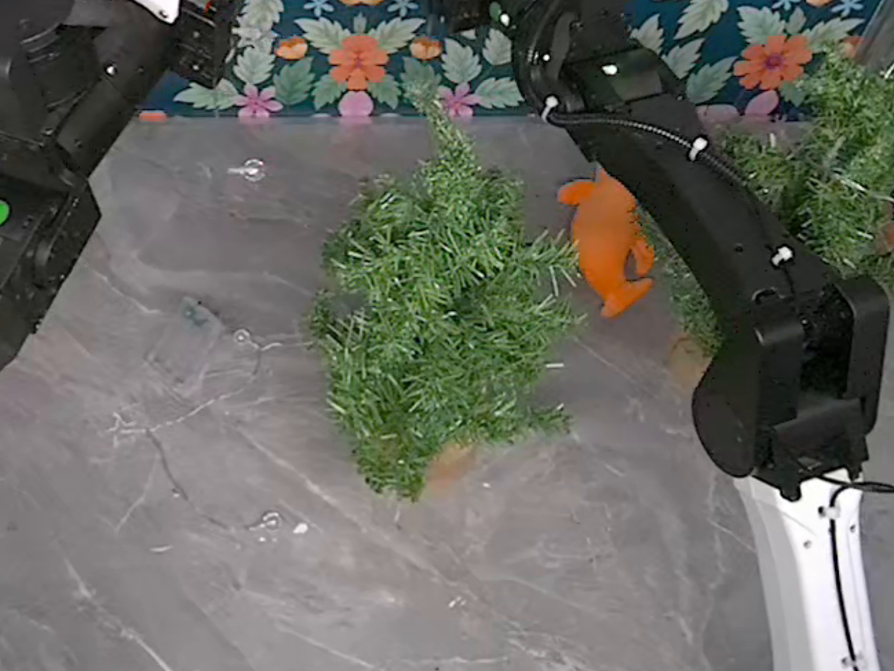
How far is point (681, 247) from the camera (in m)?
0.67
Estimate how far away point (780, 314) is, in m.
0.59
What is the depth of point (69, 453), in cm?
96.4
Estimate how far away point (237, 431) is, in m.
0.97
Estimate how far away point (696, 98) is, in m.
1.24
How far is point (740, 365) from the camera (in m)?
0.60
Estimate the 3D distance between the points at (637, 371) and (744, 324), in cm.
44.5
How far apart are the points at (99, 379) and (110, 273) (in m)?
0.13
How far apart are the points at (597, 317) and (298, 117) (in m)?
0.44
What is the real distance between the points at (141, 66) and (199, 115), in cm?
70.2
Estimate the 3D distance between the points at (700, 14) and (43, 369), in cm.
82.3
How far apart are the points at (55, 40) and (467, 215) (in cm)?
32.4
